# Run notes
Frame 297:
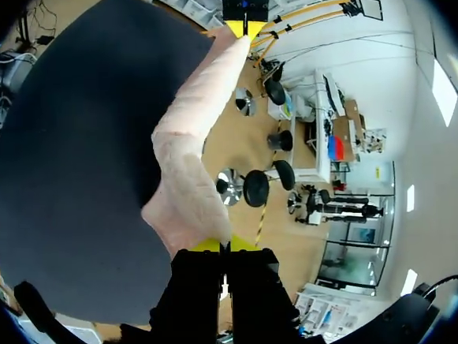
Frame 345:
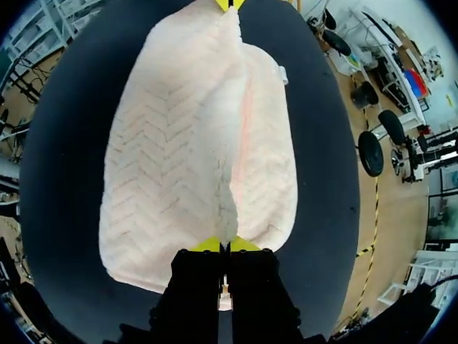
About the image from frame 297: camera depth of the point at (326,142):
5 feet
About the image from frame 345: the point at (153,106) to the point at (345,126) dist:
1 foot
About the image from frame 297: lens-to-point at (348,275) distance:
8 feet
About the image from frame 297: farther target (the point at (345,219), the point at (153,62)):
The point at (345,219)
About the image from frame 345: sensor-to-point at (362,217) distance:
3 feet
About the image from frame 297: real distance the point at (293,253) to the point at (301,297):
4 feet
